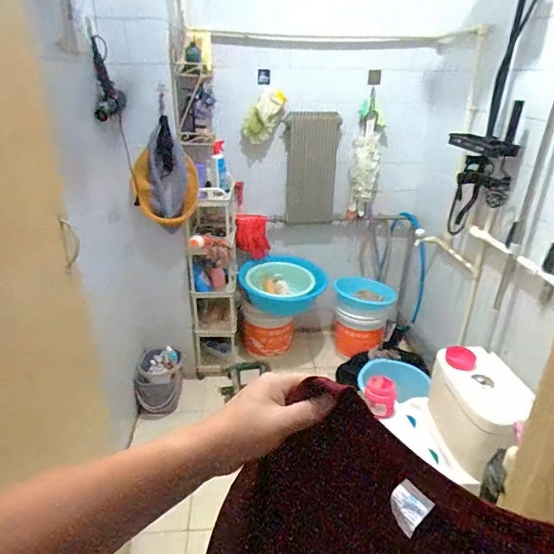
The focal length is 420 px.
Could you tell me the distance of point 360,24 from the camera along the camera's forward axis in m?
2.05

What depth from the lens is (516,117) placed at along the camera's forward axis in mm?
1383

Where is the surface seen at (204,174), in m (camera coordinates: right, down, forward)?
(-0.321, -0.450, 1.847)

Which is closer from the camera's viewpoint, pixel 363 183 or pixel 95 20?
pixel 95 20

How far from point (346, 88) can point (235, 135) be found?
23.25 inches

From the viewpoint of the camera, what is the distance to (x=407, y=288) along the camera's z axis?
2.46 m

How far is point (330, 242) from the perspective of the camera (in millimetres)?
2356

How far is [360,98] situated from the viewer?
202.1 centimetres

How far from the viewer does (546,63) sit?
1.37m

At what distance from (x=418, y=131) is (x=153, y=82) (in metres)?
1.32

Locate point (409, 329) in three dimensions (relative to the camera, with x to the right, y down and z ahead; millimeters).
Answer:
(780, 310, 2475)

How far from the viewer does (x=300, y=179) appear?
84.67 inches

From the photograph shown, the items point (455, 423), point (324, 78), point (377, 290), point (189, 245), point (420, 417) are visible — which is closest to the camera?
point (455, 423)

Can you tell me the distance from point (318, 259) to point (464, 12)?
1.39m

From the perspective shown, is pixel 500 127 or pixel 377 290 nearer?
pixel 500 127

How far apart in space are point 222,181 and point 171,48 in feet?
1.94

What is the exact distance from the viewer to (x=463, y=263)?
1.79 m

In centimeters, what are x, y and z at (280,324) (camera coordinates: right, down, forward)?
(2.0, 26.0, 231.1)

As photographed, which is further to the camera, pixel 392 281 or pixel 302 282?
pixel 392 281

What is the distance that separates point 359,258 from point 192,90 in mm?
1275

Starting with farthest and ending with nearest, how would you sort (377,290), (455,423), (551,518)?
(377,290)
(455,423)
(551,518)

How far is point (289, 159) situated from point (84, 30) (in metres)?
1.03

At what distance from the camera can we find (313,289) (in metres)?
2.22
